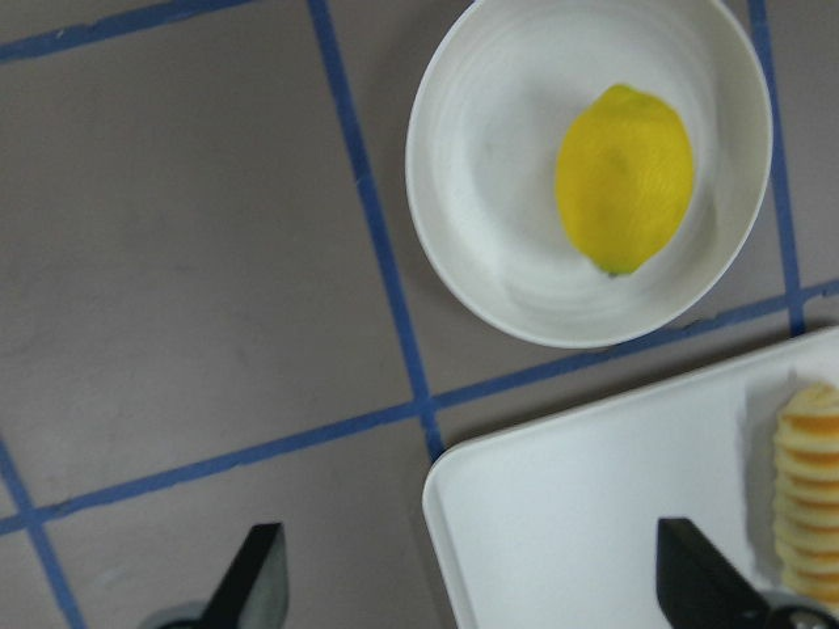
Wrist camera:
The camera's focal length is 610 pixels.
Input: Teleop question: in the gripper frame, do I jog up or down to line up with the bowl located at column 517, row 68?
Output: It's up in the gripper's frame.
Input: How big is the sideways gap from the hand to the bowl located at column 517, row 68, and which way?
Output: Estimate: 3.8 cm to the right.
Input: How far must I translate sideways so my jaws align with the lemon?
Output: 8.1 cm to the right.
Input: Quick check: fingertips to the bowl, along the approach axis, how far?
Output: About 18.2 cm along the axis.
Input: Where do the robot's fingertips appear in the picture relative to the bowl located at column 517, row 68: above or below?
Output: The robot's fingertips appear below the bowl located at column 517, row 68 in the picture.
